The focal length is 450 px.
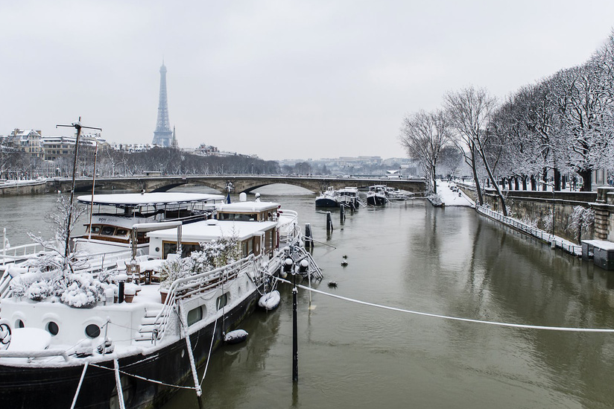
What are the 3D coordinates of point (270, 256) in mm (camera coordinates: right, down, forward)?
(-1871, 2603, 22622)

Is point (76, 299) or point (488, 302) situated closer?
point (76, 299)

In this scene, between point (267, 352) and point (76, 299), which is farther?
point (267, 352)

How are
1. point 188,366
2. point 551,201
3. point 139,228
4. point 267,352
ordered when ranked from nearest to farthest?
point 188,366
point 267,352
point 139,228
point 551,201

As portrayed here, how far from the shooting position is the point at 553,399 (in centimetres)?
1261

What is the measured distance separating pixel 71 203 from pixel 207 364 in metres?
6.14

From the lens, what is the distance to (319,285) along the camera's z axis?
80.1 ft

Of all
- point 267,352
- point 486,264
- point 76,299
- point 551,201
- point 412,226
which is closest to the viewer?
point 76,299

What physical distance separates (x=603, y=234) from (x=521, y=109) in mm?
26575

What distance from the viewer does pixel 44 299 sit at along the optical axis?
1108 centimetres

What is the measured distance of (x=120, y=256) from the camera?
59.9 ft

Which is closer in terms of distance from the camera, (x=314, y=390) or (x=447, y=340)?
(x=314, y=390)

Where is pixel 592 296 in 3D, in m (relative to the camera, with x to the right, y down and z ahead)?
(14.00, 4.51, 22.43)

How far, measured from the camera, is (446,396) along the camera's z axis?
12.7 metres

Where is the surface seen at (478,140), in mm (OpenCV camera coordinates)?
(19229, -7249, 50185)

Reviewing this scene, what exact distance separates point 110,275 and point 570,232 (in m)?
35.6

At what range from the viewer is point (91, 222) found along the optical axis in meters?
20.8

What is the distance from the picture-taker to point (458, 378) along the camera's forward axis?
13.8 metres

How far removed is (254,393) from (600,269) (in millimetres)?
24171

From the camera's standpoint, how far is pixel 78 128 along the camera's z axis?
43.4ft

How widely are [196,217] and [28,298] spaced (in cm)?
1386

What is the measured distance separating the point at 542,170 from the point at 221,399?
164ft

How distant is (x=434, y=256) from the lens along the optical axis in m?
32.5
